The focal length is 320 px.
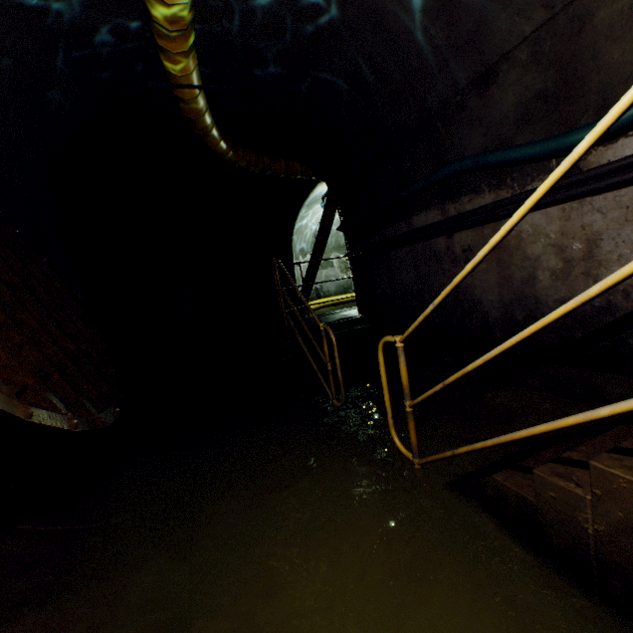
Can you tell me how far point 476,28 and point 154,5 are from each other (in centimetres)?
265

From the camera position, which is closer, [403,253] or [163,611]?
[163,611]

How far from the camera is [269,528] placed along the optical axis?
235 centimetres

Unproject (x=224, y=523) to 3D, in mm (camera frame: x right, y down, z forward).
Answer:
(-719, 1613, 2494)

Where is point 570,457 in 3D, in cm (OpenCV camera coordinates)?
(127, 70, 159)

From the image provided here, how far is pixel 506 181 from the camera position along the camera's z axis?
9.25ft

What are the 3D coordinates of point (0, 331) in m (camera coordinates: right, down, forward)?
(-2.02, 0.10, 2.04)

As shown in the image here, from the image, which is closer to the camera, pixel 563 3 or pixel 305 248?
pixel 563 3

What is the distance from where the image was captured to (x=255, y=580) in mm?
1949

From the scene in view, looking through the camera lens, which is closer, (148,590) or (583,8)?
(148,590)

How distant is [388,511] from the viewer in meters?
2.33

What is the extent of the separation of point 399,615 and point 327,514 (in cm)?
85

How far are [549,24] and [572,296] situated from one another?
1.93 m

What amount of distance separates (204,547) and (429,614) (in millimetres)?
1535

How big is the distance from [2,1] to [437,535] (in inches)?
204

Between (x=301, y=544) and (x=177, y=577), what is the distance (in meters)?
0.77

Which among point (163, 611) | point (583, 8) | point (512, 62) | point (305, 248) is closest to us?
point (163, 611)

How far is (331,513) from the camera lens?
2402 millimetres

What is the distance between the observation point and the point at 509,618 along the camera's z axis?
1518mm

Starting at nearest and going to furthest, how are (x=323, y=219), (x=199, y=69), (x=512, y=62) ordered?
(x=512, y=62) → (x=199, y=69) → (x=323, y=219)

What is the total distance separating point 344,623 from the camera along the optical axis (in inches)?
63.8

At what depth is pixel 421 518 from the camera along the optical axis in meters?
2.21

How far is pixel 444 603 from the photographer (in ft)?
5.36
